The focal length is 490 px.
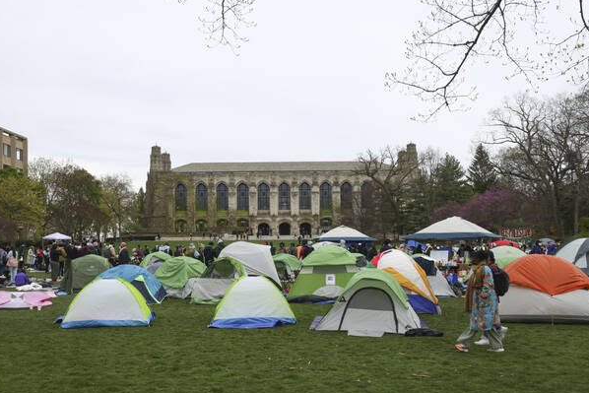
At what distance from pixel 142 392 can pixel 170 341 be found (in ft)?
9.53

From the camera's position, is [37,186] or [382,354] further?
[37,186]

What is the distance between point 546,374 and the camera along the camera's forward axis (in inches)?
253

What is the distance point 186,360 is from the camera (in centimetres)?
734

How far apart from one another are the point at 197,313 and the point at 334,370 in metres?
5.90

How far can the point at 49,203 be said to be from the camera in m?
51.2

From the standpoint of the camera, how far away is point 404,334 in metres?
9.07

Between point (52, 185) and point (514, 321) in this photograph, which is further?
point (52, 185)

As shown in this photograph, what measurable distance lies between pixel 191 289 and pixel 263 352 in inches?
298

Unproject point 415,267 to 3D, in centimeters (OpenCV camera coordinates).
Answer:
(296, 174, 1204)

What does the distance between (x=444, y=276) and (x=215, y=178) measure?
59854 mm

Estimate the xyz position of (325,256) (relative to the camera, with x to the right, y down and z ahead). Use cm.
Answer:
(85, 164, 1335)

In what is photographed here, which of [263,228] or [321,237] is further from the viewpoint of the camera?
[263,228]

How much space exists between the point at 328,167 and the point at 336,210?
25.2ft

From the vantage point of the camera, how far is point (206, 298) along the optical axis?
13.6 m

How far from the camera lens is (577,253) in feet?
44.4

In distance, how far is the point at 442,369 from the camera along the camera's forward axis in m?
6.68

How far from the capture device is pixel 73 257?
18494 mm

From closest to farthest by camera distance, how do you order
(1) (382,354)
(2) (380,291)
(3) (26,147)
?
(1) (382,354) < (2) (380,291) < (3) (26,147)

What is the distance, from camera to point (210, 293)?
13714 mm

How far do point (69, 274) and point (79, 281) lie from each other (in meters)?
0.39

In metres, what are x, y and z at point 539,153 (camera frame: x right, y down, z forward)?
(17.38, -3.07, 34.98)

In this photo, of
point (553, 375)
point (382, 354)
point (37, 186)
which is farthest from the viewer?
point (37, 186)
